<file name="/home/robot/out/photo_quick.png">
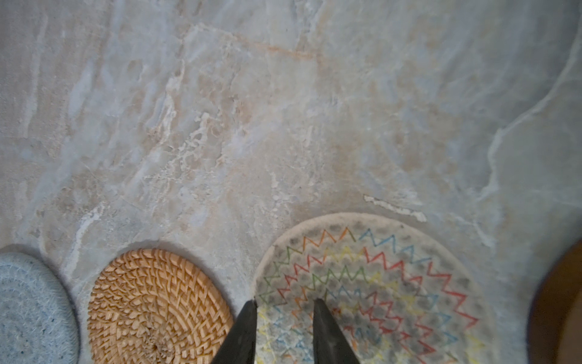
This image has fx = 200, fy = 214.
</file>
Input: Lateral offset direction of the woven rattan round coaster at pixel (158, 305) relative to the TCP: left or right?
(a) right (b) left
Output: b
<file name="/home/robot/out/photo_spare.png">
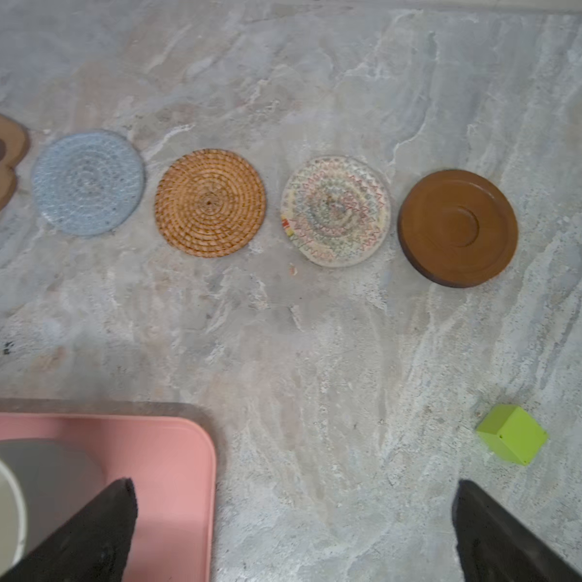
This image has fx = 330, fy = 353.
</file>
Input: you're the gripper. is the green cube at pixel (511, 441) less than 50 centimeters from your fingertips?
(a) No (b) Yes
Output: b
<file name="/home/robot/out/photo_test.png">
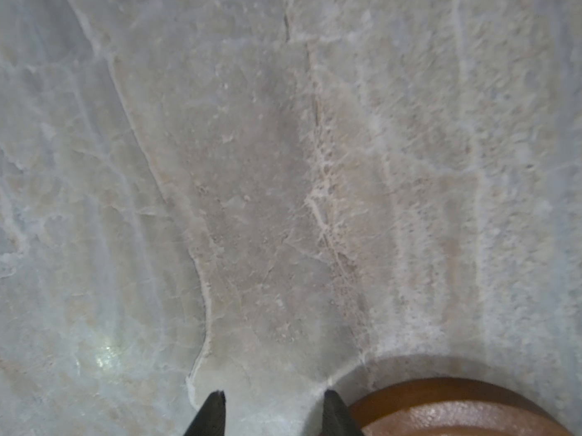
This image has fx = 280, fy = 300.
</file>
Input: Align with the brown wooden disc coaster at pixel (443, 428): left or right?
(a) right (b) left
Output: a
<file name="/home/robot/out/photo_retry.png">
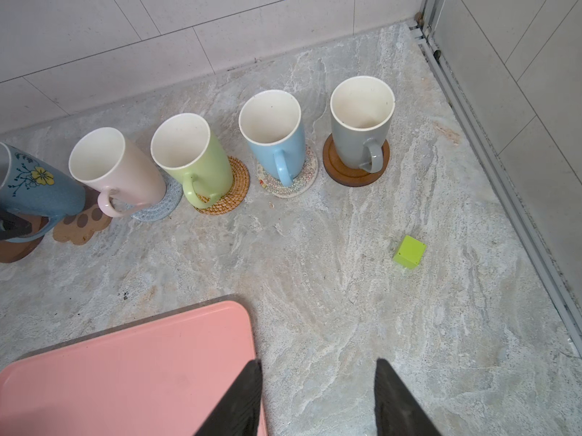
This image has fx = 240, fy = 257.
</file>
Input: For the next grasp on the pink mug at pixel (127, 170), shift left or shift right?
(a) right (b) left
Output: b
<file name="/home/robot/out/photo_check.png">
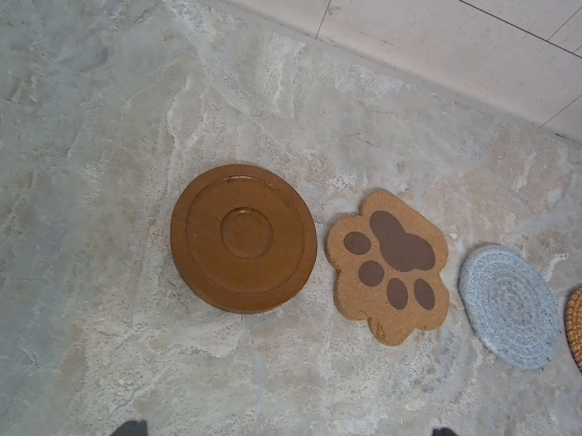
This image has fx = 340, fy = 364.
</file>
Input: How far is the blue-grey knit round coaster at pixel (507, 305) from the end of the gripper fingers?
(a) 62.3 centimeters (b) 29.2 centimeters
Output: b
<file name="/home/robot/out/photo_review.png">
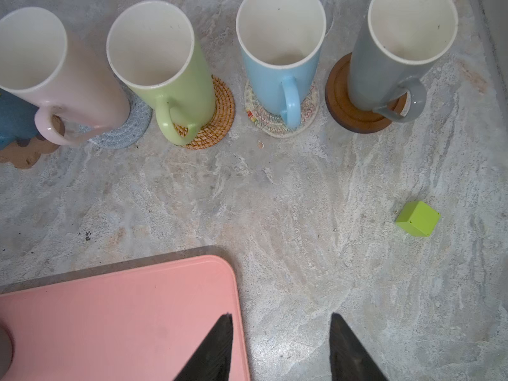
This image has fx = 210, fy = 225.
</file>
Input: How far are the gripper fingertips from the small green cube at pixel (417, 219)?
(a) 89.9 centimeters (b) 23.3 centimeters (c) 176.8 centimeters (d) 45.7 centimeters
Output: b
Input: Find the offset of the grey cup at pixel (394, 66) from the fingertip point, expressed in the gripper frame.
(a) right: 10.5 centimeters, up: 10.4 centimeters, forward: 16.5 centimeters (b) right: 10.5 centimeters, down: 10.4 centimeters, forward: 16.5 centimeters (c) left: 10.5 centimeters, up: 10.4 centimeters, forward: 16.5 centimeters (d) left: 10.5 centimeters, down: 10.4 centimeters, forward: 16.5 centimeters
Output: a
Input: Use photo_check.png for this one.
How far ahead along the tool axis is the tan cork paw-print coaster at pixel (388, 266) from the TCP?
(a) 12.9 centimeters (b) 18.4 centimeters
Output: b
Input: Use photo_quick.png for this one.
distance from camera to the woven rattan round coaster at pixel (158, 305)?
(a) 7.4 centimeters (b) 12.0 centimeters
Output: b
